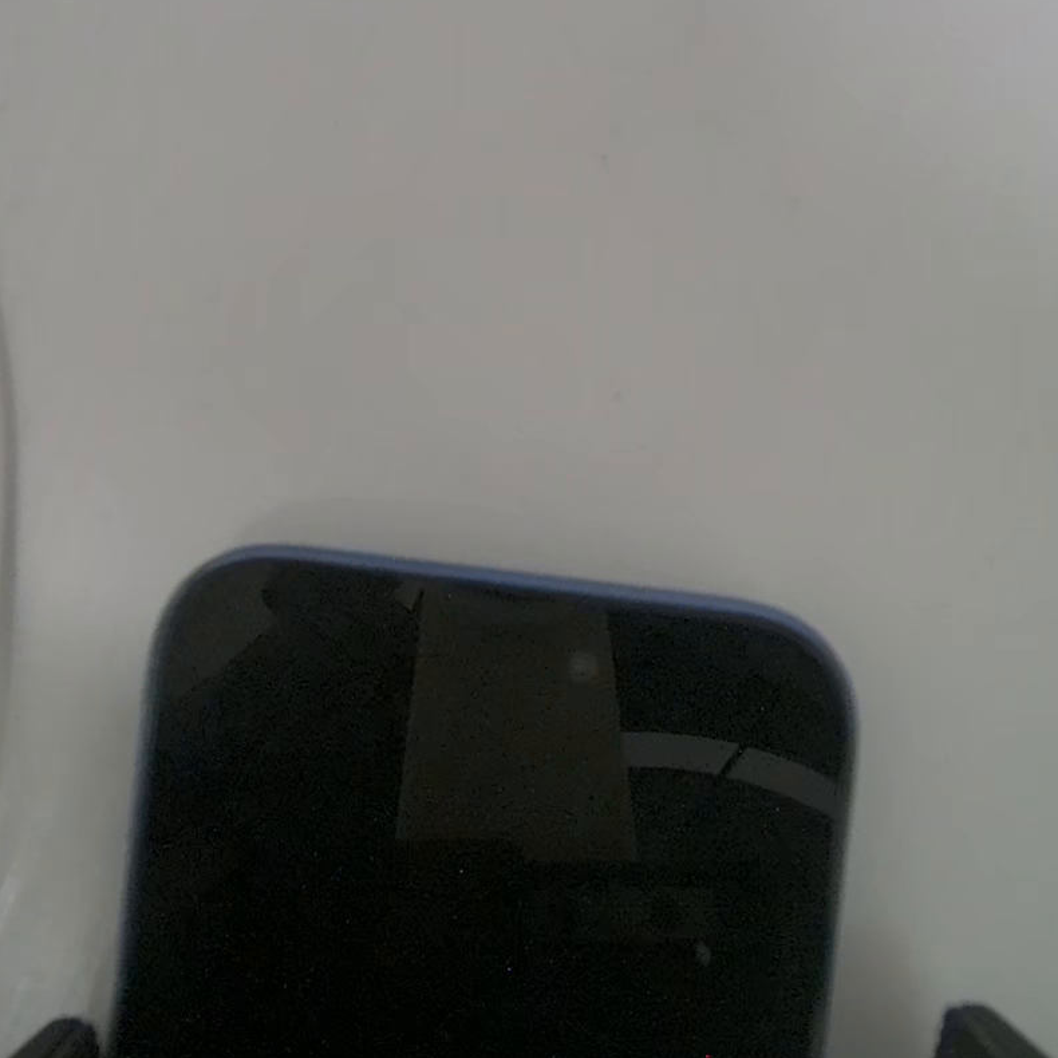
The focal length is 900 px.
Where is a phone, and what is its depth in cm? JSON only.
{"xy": [492, 835], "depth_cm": 9.3}
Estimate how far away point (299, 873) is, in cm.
9.2
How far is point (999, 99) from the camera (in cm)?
10.5
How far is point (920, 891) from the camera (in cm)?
10.1
